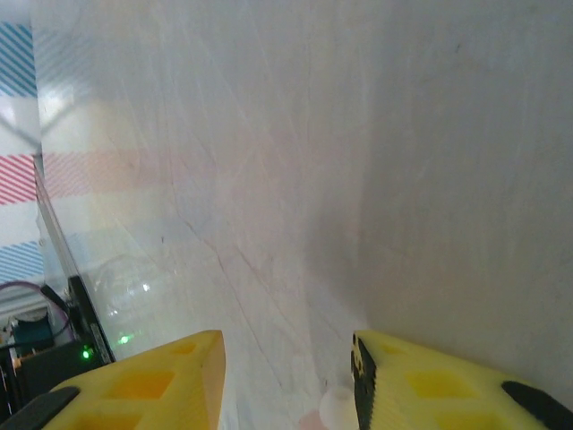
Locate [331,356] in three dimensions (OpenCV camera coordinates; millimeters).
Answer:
(15, 43, 107)

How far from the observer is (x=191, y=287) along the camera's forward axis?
0.174 metres

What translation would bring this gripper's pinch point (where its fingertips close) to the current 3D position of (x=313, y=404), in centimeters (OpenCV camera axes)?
(0.9, 2.8, 2.5)

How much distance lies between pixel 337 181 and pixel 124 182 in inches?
6.71

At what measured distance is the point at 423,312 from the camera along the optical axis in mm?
81

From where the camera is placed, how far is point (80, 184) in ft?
1.027

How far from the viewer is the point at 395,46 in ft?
0.245

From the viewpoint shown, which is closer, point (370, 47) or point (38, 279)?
point (370, 47)

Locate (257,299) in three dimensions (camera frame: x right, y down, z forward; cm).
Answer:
(-0.9, 3.1, 13.2)

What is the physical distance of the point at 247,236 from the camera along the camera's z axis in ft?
0.424

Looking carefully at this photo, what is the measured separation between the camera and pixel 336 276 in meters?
0.100

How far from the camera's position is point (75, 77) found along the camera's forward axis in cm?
26.4

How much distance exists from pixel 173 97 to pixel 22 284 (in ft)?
1.985

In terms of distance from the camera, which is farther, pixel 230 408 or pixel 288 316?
pixel 230 408

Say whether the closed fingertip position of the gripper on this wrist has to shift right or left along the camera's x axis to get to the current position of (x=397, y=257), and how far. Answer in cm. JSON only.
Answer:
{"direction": "right", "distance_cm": 2.6}

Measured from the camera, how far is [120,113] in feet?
0.673

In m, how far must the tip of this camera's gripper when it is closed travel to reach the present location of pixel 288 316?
0.026

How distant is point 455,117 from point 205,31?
9.6 centimetres

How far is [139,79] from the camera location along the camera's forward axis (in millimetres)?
176

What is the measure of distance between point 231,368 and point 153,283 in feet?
0.276

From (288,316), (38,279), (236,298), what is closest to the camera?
(288,316)

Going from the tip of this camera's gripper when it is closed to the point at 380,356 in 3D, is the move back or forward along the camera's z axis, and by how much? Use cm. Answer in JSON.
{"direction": "back", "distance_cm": 1.9}

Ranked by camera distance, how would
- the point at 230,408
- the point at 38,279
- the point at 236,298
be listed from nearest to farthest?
1. the point at 236,298
2. the point at 230,408
3. the point at 38,279

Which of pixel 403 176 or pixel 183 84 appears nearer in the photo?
pixel 403 176

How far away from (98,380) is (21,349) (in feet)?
1.195

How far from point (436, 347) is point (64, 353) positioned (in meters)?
0.368

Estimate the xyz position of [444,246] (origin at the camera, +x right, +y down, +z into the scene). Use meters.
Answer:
(0.035, 0.007, 0.075)
